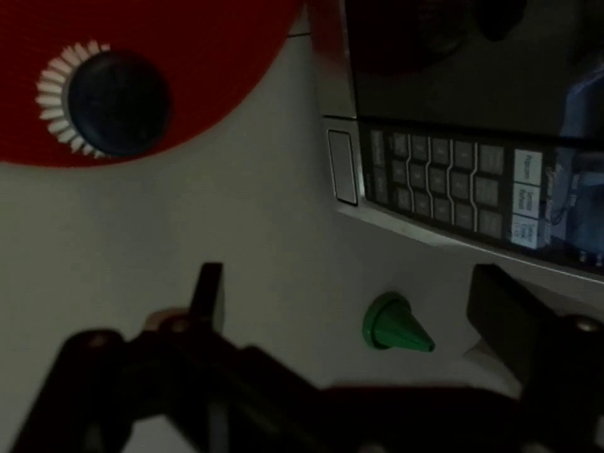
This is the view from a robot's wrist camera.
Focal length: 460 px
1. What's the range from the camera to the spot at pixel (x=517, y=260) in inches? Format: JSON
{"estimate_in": 11.6}
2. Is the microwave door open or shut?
The microwave door is shut.
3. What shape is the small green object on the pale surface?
Cone
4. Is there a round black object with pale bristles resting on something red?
Yes
